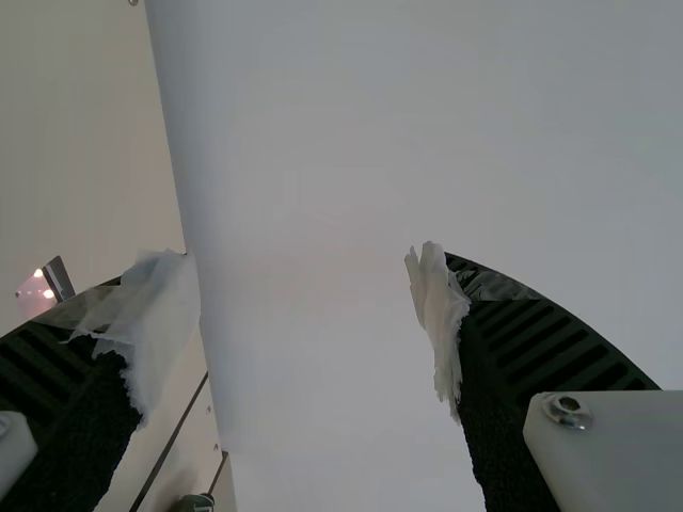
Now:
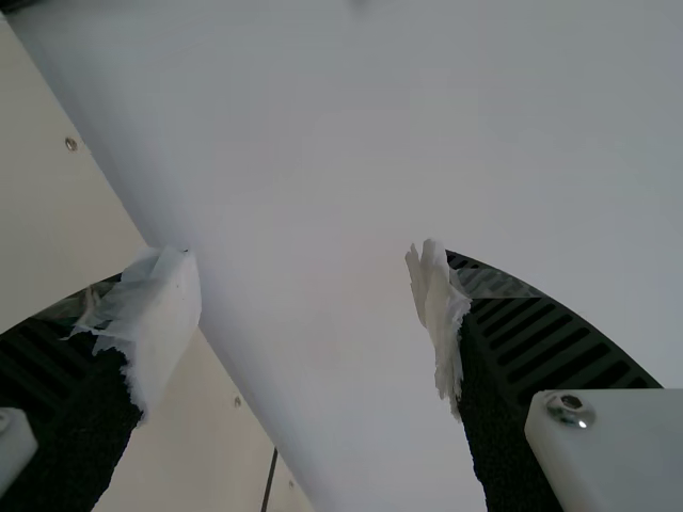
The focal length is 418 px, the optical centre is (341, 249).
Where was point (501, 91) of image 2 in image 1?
[554, 117]
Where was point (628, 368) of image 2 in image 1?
on the gripper
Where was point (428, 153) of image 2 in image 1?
[466, 148]
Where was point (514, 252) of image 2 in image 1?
[501, 266]
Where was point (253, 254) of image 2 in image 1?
[260, 180]
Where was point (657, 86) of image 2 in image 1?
[681, 168]
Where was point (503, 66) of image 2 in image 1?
[566, 96]
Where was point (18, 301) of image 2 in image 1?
[38, 134]
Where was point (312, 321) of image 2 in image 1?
[289, 264]
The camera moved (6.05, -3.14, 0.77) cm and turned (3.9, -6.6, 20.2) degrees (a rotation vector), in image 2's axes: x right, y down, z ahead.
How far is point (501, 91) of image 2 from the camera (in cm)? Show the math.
In image 1: (554, 117)
Lens distortion: small
With the camera's turn undone = (554, 117) rotated by (-3.9, 6.6, -20.2) degrees = (554, 65)
Disparity in x = 554 - 501 = 53 px
Pixels from centre = 554 - 341 = 213 px
Depth = (focal length * move right - pixels from centre * move ahead) / disparity = (418 * 6.05 - 213 * 0.77) / 53 = (2528.9 - 164.01) / 53 = 2364.89 / 53 = 44.6 cm
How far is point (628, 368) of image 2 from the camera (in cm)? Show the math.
In image 1: it moves with the camera, so can't triangulate
Estimated depth: about 7.7 cm
